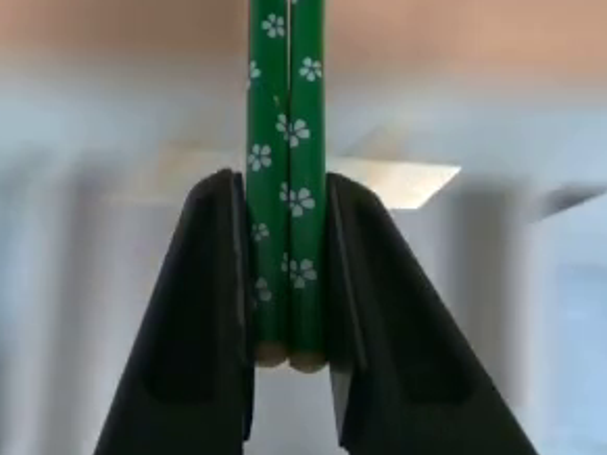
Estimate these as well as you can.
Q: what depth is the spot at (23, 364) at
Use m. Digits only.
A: 0.439
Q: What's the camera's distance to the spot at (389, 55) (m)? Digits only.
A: 0.216
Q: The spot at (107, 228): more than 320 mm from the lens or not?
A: Yes.
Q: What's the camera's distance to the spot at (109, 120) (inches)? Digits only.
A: 12.6
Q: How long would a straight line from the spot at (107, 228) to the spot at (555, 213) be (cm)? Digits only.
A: 36.2
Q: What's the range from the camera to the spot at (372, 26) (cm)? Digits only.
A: 21.7
